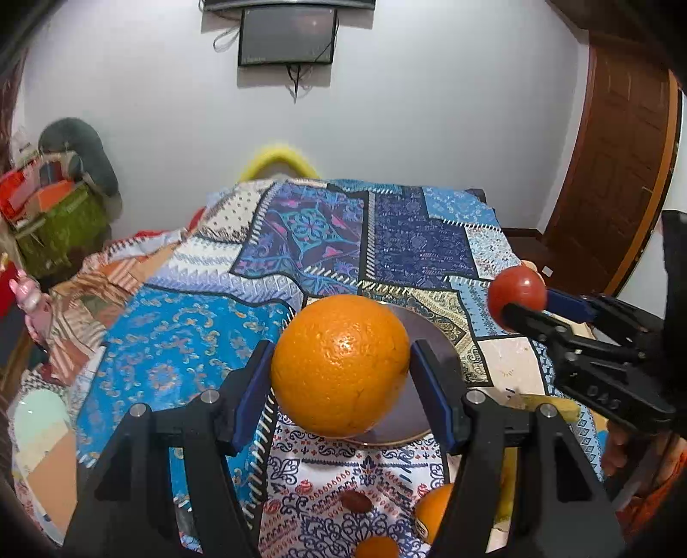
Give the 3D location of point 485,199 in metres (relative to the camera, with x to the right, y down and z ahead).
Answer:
(0.808, -0.443, 1.320)

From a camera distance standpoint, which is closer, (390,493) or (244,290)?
(390,493)

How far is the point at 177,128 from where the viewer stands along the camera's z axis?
89.0 cm

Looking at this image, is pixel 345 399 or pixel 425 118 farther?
pixel 425 118

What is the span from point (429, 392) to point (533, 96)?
1.962 metres

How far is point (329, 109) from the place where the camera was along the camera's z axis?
103.0 cm

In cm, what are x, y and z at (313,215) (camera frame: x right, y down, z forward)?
(-5.6, -11.1, 46.4)

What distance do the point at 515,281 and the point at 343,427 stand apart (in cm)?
14.1

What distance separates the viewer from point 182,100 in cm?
81.2

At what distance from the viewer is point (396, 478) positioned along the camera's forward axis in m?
0.180

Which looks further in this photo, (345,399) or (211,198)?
(211,198)

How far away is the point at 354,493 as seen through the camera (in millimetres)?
167

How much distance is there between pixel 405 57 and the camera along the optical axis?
2.966 feet

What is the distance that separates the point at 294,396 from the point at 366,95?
128.5cm

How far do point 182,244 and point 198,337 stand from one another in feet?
0.643

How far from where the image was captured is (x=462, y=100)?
107.9cm

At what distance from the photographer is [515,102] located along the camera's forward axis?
1.098 m

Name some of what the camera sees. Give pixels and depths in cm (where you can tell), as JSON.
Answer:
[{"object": "wooden door", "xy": [623, 180]}, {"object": "fruit", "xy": [365, 361], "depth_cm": 9.6}]
